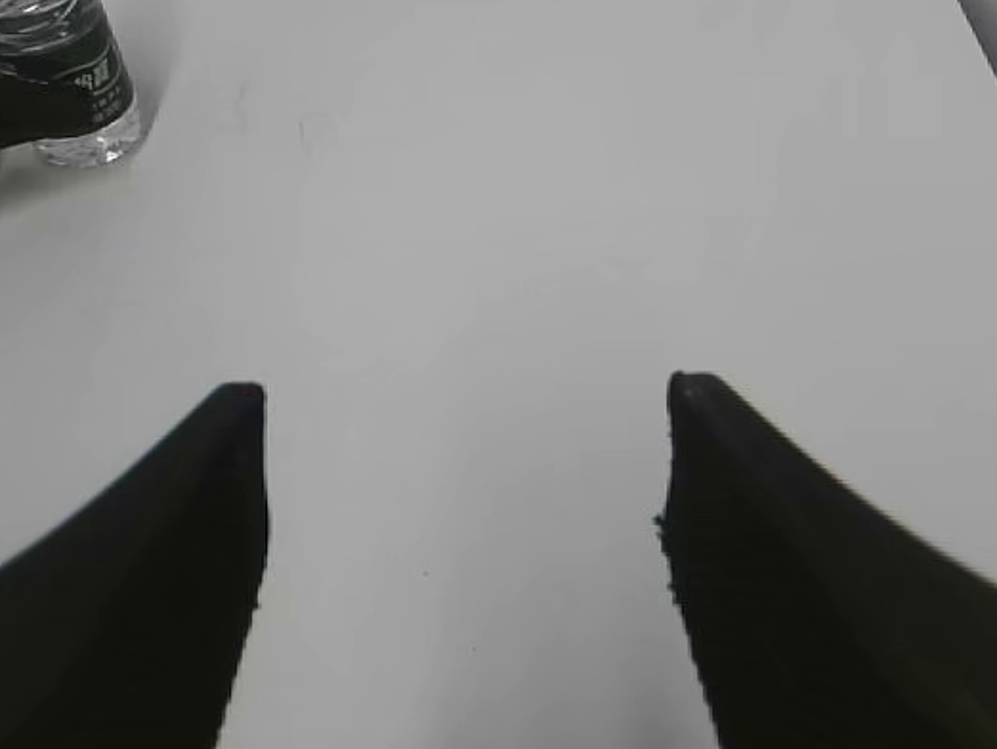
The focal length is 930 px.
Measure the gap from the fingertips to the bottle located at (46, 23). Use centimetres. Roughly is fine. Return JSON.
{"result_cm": 37}
